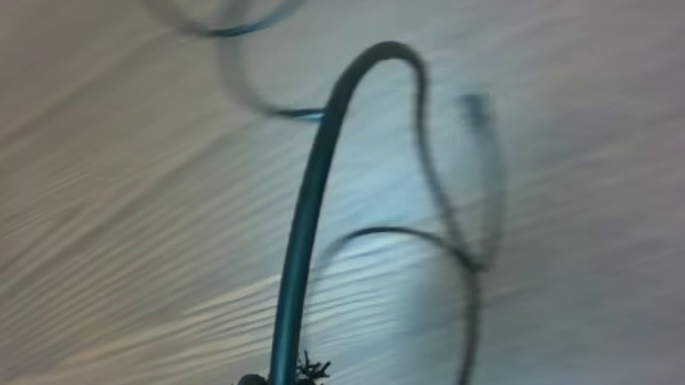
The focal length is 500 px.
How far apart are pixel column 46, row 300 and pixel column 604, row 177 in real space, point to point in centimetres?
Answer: 45.6
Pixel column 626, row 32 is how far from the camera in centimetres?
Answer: 34.6
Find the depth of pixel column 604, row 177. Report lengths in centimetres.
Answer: 34.6
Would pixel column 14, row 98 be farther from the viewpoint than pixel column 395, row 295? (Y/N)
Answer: Y
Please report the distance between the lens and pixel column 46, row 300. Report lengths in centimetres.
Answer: 41.7
